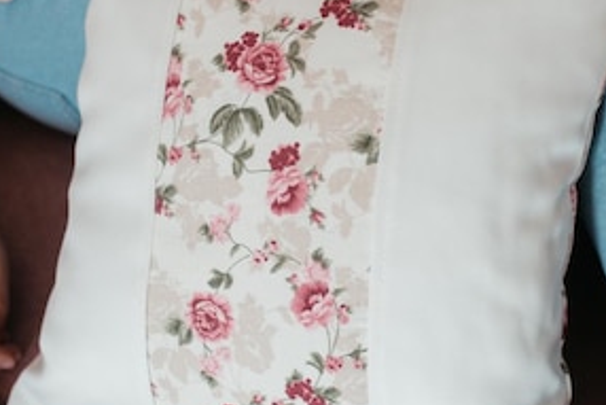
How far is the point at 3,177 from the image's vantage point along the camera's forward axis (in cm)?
107

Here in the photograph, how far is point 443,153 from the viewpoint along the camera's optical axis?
675mm

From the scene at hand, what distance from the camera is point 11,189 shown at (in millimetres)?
1054

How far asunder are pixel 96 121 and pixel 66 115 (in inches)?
9.0

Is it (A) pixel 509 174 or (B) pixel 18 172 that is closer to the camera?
(A) pixel 509 174

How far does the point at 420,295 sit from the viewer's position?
675 mm

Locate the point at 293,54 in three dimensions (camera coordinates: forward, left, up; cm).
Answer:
(72, 1, 9)

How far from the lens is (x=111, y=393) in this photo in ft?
2.56

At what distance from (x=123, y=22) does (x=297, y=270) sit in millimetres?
215

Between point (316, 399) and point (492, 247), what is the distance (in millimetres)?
143

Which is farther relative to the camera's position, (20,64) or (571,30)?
(20,64)

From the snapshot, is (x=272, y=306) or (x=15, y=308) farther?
(x=15, y=308)

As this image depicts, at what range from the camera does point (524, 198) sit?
678mm

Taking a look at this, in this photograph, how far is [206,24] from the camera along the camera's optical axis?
744mm

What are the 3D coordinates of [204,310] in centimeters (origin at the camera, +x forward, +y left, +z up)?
(73, 6, -7)

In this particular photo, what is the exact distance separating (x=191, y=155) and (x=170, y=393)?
0.15 metres

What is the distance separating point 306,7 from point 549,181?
0.19 meters

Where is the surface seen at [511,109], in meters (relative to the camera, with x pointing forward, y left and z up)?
(0.68, -0.12, 0.05)

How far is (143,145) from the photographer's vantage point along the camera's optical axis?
2.48ft

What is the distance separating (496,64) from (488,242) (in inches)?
4.1

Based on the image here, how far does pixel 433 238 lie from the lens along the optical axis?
674 millimetres
